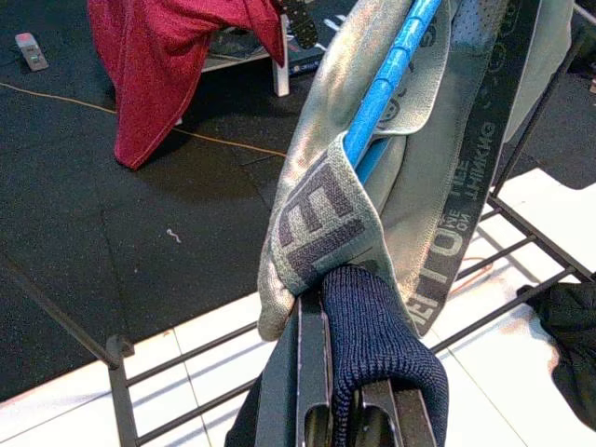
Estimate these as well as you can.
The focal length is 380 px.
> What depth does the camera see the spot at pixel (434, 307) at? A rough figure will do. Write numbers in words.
Seventeen centimetres
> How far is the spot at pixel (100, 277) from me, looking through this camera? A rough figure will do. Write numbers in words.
Ninety-nine centimetres
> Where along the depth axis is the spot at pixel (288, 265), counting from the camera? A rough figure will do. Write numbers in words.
Ten centimetres
